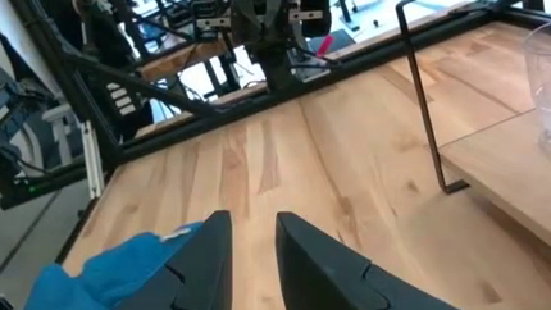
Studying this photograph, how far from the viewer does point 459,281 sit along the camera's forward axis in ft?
1.059

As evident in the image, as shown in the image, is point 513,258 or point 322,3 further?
point 322,3

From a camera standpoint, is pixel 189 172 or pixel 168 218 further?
pixel 189 172

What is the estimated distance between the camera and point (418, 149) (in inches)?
19.35

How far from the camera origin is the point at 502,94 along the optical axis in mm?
529

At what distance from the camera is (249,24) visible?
0.551m

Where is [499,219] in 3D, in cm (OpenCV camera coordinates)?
(18.0, 5.3, 36.1)

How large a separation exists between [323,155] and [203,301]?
49.9 cm

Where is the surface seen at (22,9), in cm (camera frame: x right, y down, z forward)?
(-42.7, -24.7, 65.5)

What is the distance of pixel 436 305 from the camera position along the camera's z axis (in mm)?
67

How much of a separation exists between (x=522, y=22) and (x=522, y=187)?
0.475m

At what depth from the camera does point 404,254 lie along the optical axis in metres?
0.363

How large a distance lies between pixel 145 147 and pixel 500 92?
1.946ft

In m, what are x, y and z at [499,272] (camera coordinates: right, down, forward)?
(0.158, 0.084, 0.318)

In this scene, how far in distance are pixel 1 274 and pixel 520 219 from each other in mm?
2697

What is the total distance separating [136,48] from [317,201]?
1996 mm

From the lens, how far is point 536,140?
359mm

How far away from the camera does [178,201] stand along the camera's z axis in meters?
0.584

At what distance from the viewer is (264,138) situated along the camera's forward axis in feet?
2.184

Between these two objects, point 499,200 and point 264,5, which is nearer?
point 499,200

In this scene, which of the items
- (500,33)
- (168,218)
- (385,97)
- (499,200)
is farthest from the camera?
(500,33)

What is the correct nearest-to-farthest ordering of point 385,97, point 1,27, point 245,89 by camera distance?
point 385,97
point 245,89
point 1,27

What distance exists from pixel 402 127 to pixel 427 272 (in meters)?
0.245
